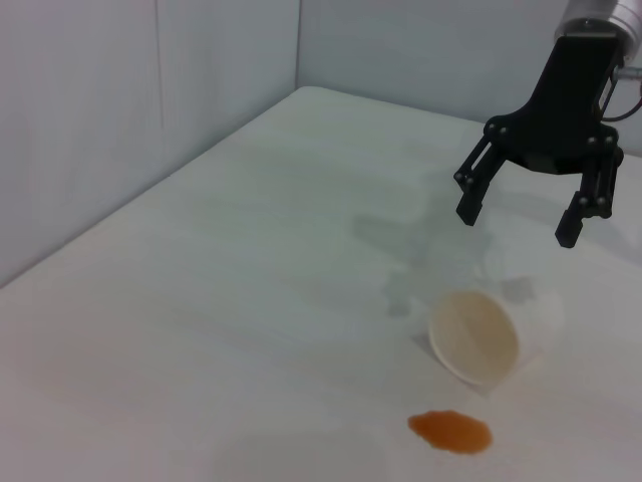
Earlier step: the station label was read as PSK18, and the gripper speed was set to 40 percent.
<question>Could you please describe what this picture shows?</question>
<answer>The picture shows a black two-fingered gripper over a smooth, pale surface, with a white cylindrical object lying on its side, a small orange object near it, and plain light-coloured walls behind.</answer>
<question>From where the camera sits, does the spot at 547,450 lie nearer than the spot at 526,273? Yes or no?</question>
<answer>Yes.</answer>
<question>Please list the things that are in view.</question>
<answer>Black gripper, white cylindrical object, small orange object, pale surface, light-coloured walls</answer>
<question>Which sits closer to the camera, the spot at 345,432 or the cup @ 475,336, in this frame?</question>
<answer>The spot at 345,432.</answer>
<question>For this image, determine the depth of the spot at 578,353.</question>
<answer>18.8 inches.</answer>
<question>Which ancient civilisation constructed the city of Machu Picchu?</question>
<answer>The Inca civilisation</answer>
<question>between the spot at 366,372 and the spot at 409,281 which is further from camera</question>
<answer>The spot at 409,281.</answer>
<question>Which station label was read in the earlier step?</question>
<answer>PSK18</answer>
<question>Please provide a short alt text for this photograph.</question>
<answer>A black robotic gripper hovers above a pale surface holding a white cylindrical object and a small orange item.</answer>
